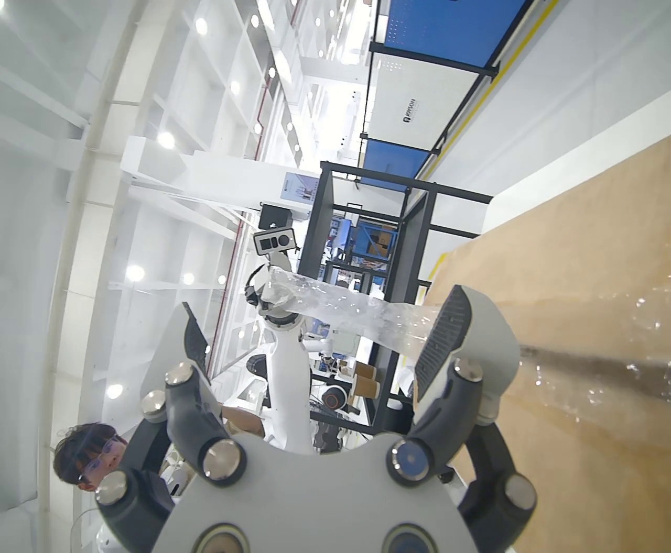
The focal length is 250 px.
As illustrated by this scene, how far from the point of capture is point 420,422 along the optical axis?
0.213 feet

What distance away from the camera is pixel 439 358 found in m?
0.081

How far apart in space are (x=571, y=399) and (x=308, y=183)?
12.082 feet

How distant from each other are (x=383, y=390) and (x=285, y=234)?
58.5 centimetres

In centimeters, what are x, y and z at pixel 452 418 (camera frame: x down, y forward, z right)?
(3.6, 6.2, 3.0)

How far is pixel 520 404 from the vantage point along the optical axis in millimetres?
161

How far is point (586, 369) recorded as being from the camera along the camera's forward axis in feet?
0.385

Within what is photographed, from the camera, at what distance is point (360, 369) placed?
94.0 centimetres

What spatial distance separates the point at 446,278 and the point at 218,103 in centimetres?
517.4

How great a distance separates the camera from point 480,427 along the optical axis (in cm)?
7.6

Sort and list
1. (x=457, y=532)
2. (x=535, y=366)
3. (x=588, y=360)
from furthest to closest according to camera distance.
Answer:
(x=535, y=366) → (x=588, y=360) → (x=457, y=532)

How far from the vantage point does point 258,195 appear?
3.617 meters

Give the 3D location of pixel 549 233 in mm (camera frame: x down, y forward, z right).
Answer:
(-29, 174, 154)

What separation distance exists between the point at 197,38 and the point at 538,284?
17.132 ft

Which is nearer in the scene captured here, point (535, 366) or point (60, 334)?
point (535, 366)

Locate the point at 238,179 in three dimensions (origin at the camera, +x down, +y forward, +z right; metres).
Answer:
(-1.365, 3.642, -1.359)

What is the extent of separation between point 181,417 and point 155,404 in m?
0.014

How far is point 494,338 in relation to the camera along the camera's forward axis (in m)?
0.077

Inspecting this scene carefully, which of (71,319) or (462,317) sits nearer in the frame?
(462,317)

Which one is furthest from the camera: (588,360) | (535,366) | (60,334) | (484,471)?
(60,334)

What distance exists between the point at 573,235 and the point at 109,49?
16.683 ft

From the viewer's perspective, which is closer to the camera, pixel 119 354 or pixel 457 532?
pixel 457 532

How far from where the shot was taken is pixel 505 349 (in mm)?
76
